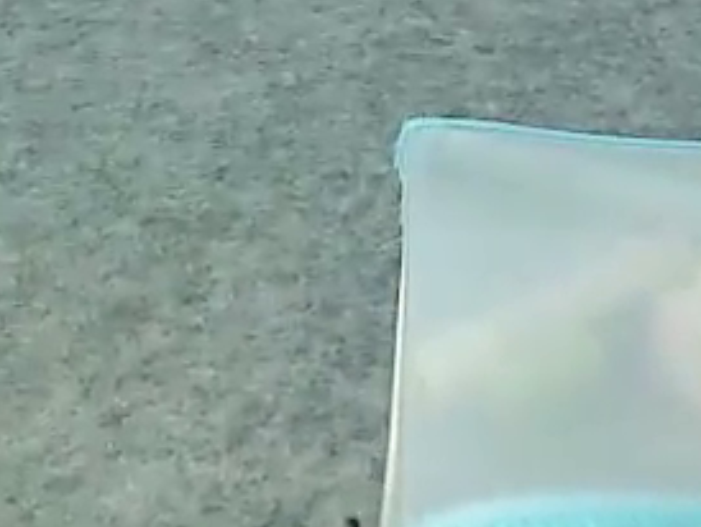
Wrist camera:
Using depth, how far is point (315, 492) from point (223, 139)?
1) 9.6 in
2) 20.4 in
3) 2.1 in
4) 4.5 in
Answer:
4
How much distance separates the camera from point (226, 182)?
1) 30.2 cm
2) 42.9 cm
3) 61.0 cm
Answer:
1
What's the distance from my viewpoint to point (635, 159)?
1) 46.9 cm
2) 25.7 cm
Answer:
2
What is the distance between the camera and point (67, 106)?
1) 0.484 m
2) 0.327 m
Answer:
2
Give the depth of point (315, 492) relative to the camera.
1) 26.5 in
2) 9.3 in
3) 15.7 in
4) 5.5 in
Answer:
2
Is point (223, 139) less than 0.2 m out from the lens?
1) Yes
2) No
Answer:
2
